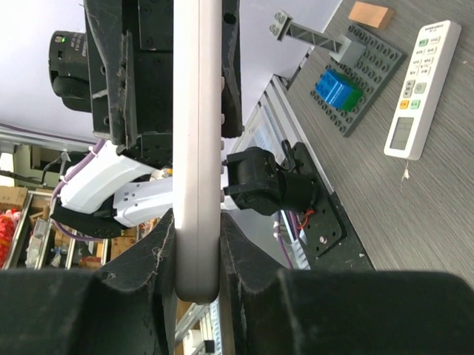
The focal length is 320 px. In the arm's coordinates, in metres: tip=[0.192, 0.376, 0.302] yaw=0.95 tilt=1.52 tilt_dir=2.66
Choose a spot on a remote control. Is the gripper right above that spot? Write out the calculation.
Remote control: pixel (438, 36)
Going straight down, the gripper lands: right of the image
Error right in the image ≈ 0.027 m (as if seen from straight overhead; perspective puts the point's pixel left of the landing spot)
Error up in the image ≈ 0.243 m
Image right, in the arm's axes = (cos(yaw), sin(yaw)) = (cos(0.95), sin(0.95)) = (0.582, 0.813)
Image up, in the arm's axes = (-sin(yaw), cos(yaw)) = (-0.813, 0.582)
Move = error right × image right + error up × image up = 0.027 × (0.582, 0.813) + 0.243 × (-0.813, 0.582) = (-0.182, 0.163) m
Goal = tip + move = (0.192, 0.376) + (-0.182, 0.163) = (0.010, 0.539) m
Length of the move = √((-0.182)² + 0.163²) = 0.244 m
Lined up (within 0.02 m)? 0.244 ≥ 0.02, so no
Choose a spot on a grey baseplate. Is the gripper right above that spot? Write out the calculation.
Grey baseplate: pixel (372, 72)
Going straight down, the gripper lands: right of the image
Error right in the image ≈ -0.056 m
Error up in the image ≈ 0.282 m
Image right, in the arm's axes = (cos(yaw), sin(yaw)) = (cos(0.95), sin(0.95)) = (0.582, 0.813)
Image up, in the arm's axes = (-sin(yaw), cos(yaw)) = (-0.813, 0.582)
Move = error right × image right + error up × image up = -0.056 × (0.582, 0.813) + 0.282 × (-0.813, 0.582) = (-0.262, 0.119) m
Goal = tip + move = (0.192, 0.376) + (-0.262, 0.119) = (-0.070, 0.495) m
Length of the move = √((-0.262)² + 0.119²) = 0.288 m
Lined up (within 0.02 m)? 0.288 ≥ 0.02, so no
